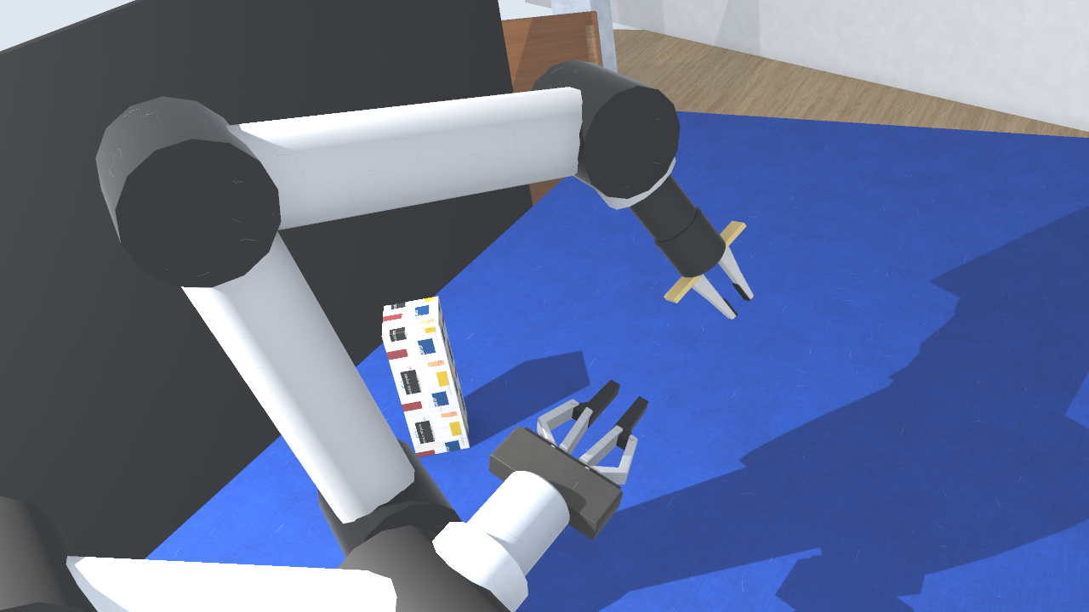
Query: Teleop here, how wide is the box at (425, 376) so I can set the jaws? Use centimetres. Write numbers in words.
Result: seven centimetres
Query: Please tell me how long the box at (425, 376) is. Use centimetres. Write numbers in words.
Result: twenty centimetres
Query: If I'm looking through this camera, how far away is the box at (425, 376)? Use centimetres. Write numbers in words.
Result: one hundred ten centimetres
